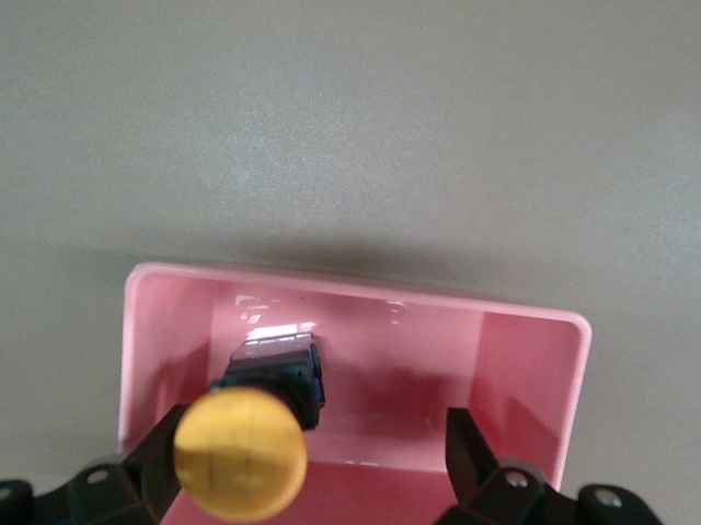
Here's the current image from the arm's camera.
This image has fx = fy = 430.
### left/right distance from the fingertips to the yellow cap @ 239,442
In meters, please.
0.021 meters left

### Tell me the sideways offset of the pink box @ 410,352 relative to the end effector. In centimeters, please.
3.9 centimeters right

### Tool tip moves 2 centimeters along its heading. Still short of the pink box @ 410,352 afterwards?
yes

